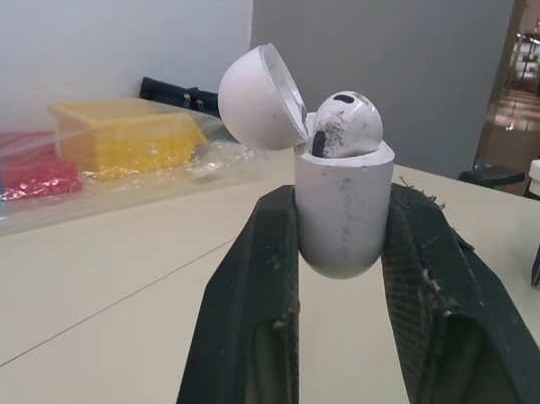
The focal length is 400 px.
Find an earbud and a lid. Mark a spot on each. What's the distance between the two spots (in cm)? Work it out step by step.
Earbud: pixel (348, 125), depth ~ 7.7 cm
Lid: pixel (262, 112), depth ~ 7.4 cm
Difference in the image plane ~ 1.6 cm
Depth difference = 7.7 - 7.4 = 0.3 cm
Distance = sqrt(difference in the image plane**2 + depth difference**2) = sqrt(1.6**2 + 0.3**2) = 1.6 cm
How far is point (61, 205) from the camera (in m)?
0.395
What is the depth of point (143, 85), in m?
0.759
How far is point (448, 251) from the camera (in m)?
0.067
